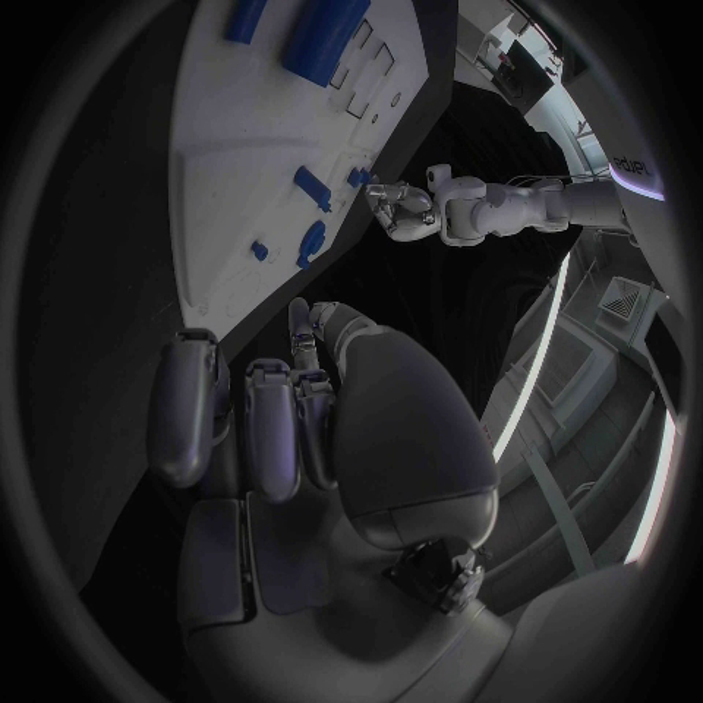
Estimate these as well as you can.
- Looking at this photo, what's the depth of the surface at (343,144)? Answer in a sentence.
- Looking through the camera, the surface at (343,144) is about 20.2 cm away.
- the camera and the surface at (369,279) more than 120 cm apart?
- no
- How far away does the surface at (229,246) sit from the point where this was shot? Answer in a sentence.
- The distance from the camera to the surface at (229,246) is 14.2 cm.
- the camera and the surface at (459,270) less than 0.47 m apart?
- no
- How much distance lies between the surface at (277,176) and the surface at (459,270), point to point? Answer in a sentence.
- A straight line from the surface at (277,176) to the surface at (459,270) would be 98.7 cm long.
